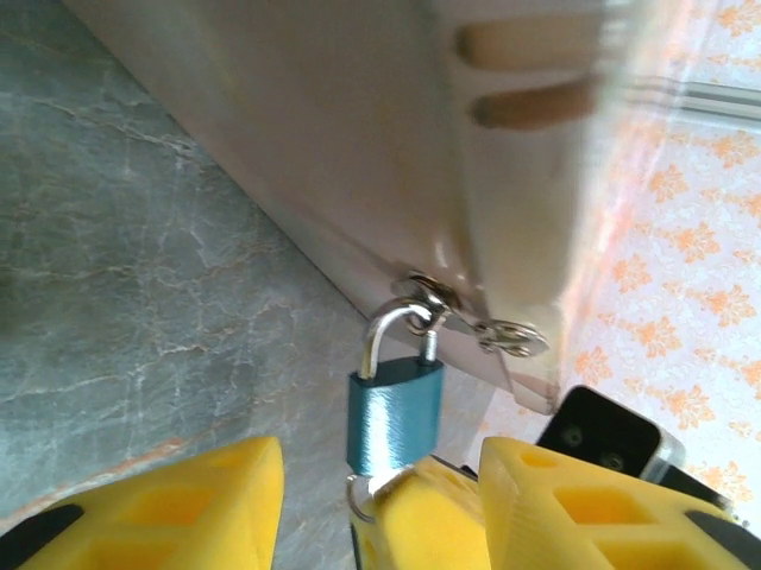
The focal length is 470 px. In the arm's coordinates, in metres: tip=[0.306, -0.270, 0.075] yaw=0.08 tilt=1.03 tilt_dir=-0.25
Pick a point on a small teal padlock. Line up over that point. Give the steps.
Small teal padlock: at (395, 394)
Spot straight below the gripper: (172, 337)
Offset right in the image ≈ 0.016 m
Offset up in the image ≈ -0.001 m
Image right, in the arm's axes = (cos(yaw), sin(yaw)) = (cos(0.08), sin(0.08)) = (0.997, 0.080)
Image up, in the arm's axes = (-sin(yaw), cos(yaw)) = (-0.080, 0.997)
Move = offset right × image right + offset up × image up = 0.016 × (0.997, 0.080) + (-0.001) × (-0.080, 0.997) = (0.016, 0.000) m
New position = tip + move = (0.306, -0.270) + (0.016, 0.000) = (0.322, -0.270) m
Length of the move = √(0.016² + 0.000²) = 0.016 m
Lined up before moving (within 0.02 m)? 0.016 < 0.02, so yes
